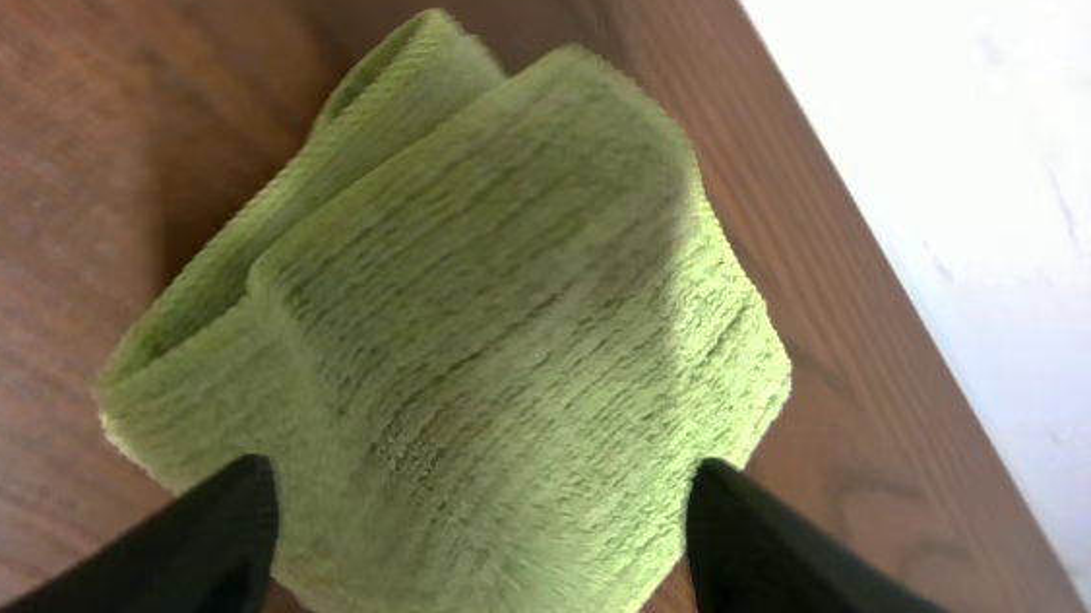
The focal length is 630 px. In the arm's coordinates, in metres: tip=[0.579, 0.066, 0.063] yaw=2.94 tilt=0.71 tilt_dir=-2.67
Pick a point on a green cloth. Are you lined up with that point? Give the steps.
Green cloth: at (460, 328)
Spot straight below the gripper: (379, 434)
Offset right in the picture ≈ 0.016 m
Offset up in the picture ≈ 0.020 m
Picture right, in the arm's axes = (cos(yaw), sin(yaw)) = (cos(2.94), sin(2.94)) = (-0.980, 0.200)
Picture up, in the arm's axes = (-sin(yaw), cos(yaw)) = (-0.200, -0.980)
Move = offset right * picture right + offset up * picture up = 0.016 * (-0.980, 0.200) + 0.020 * (-0.200, -0.980) = (-0.020, -0.016) m
New position = tip + move = (0.579, 0.066) + (-0.020, -0.016) = (0.559, 0.050) m
Length of the move = sqrt((-0.020)^2 + (-0.016)^2) = 0.026 m
Lined up (within 0.02 m)? 0.026 >= 0.02, so no
